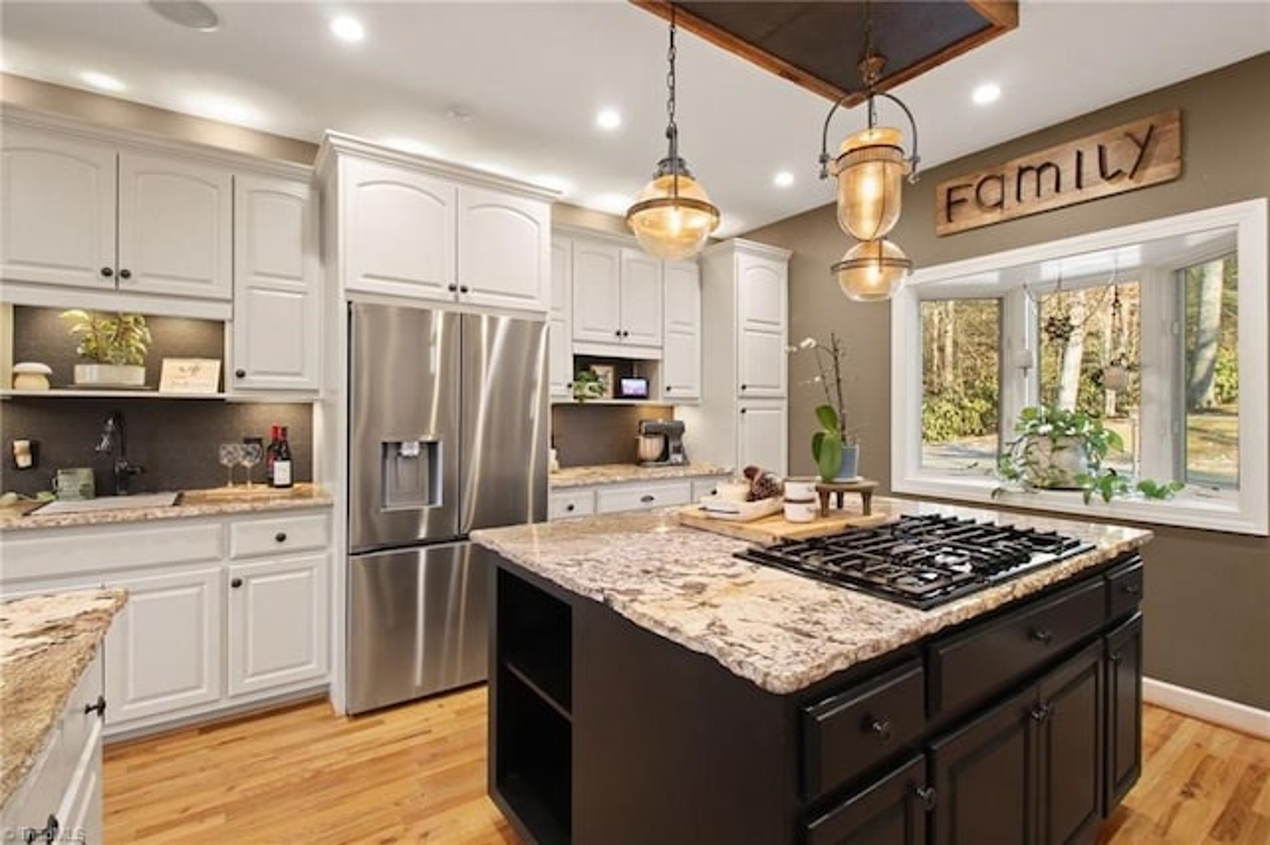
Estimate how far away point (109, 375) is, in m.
2.621
